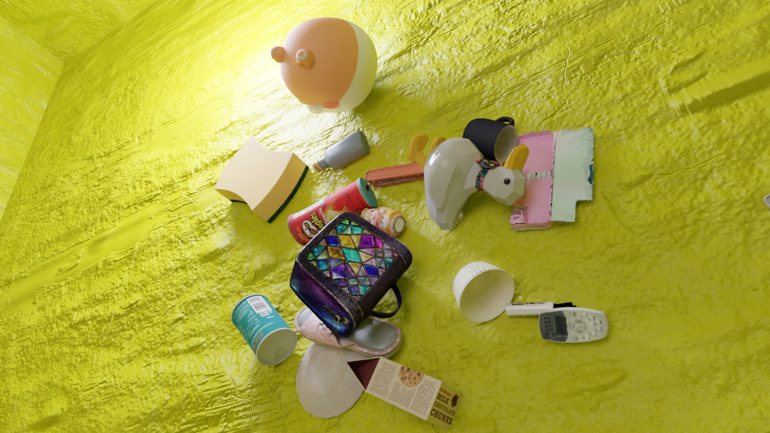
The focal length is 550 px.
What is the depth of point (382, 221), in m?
1.250
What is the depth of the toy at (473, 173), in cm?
116.5
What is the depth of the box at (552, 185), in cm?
112.3
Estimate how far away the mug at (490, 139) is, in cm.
122.9
